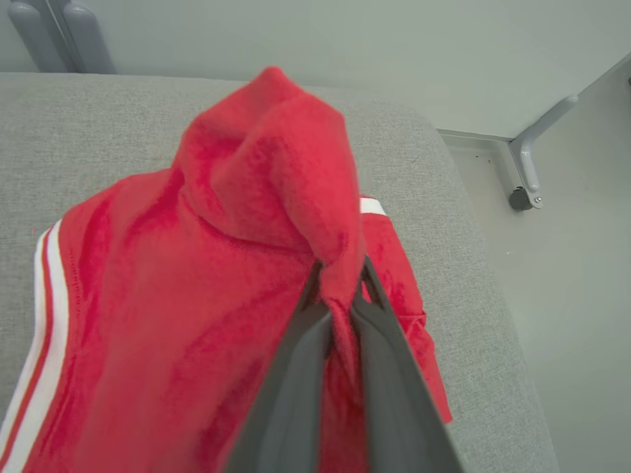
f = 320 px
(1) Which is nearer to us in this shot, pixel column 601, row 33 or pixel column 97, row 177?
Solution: pixel column 97, row 177
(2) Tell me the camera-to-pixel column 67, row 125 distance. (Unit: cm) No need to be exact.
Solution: roughly 24 cm
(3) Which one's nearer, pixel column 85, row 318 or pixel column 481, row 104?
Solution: pixel column 85, row 318
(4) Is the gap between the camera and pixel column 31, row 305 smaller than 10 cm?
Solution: no
